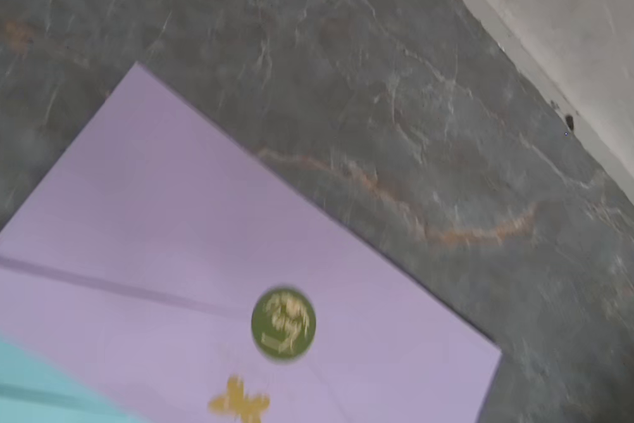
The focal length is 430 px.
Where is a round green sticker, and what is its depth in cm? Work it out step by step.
Location: (283, 323)
Edge pixels: (251, 323), (316, 323)
Size in pixels = 316 - 251 = 65 px
Actual size ≈ 3.0 cm
Depth = focal length × actual size / size in pixels = 430 × 3.0 / 65 = 19.8 cm
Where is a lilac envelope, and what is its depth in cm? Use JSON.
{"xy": [217, 245], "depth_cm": 18.4}
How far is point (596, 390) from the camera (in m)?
0.246
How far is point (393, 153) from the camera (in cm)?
21.5
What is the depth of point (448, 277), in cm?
22.0
